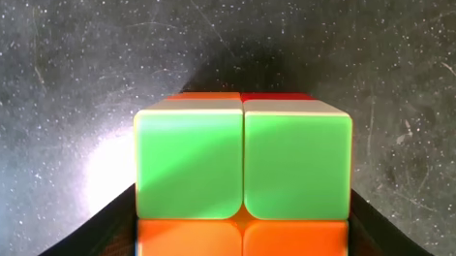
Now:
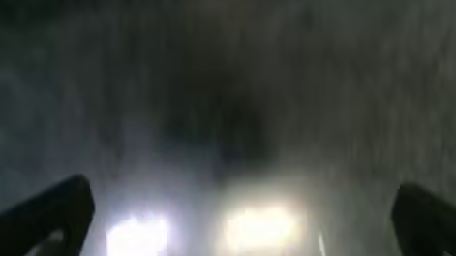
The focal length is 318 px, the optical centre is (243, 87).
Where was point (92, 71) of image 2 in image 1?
out of view
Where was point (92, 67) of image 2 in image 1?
out of view
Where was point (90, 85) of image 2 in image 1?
out of view
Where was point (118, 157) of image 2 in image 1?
out of view
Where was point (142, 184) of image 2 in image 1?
out of view
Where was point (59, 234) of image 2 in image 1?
on the gripper
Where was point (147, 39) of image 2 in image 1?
out of view
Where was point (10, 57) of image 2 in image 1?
out of view
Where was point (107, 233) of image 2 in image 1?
out of view
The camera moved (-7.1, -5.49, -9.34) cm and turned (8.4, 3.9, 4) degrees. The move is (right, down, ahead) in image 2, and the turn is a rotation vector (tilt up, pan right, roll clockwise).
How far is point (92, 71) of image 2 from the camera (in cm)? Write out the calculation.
In image 1: out of view, so can't triangulate
Depth by eye ≈ 21.1 cm
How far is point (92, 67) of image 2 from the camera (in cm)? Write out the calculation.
In image 1: out of view, so can't triangulate
Depth by eye ≈ 21.1 cm
